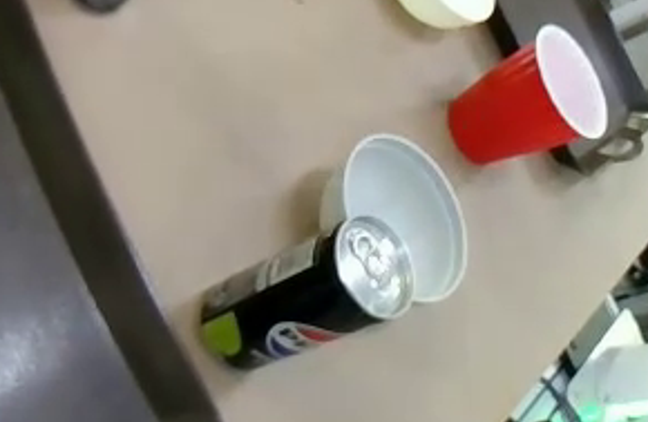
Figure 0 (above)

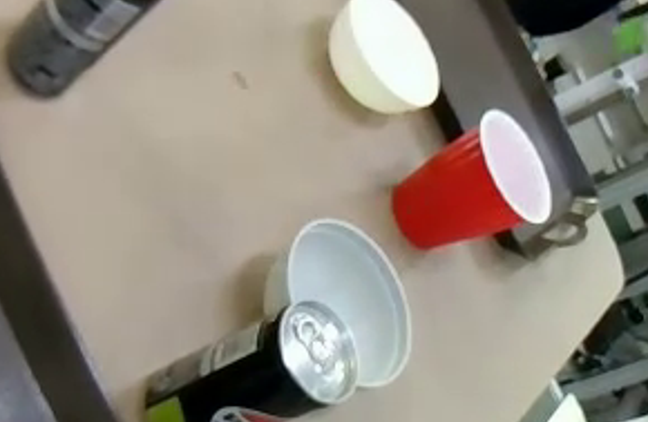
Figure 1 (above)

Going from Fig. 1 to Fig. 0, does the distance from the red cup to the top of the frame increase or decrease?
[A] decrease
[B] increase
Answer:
[A]
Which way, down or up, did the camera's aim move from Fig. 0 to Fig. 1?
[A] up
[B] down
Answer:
[A]
